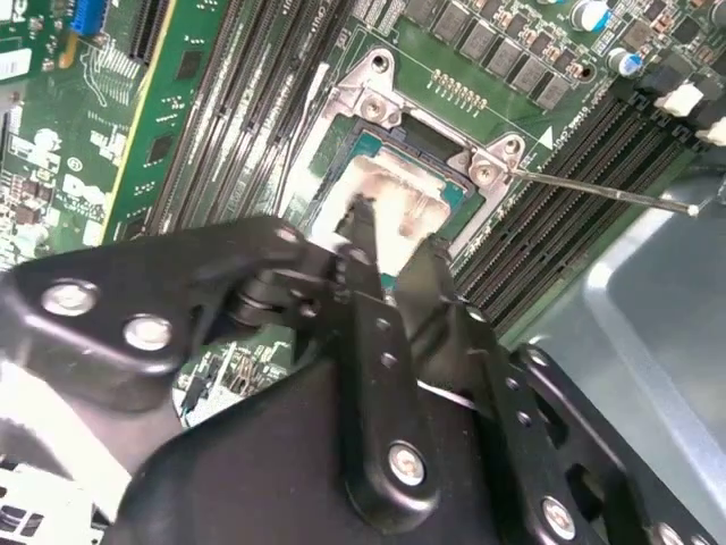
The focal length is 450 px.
Prompt: Point <459, 461> vs point <516, 158>, which is nearer the lens?
Response: point <459, 461>

Prompt: Point <79, 174> vs point <35, 284>, which is nearer the lens?
Response: point <35, 284>

Prompt: Point <480, 231> vs point <324, 63>, which is nearer the lens?
Response: point <324, 63>

Prompt: how far apart point <79, 174> and point <516, 158>
Roughly is fine. Write numbers in words.
Response: six inches

Prompt: For this image, determine the depth of point <351, 196>. Roughly is fine. Write numbers in words.
Response: seven inches

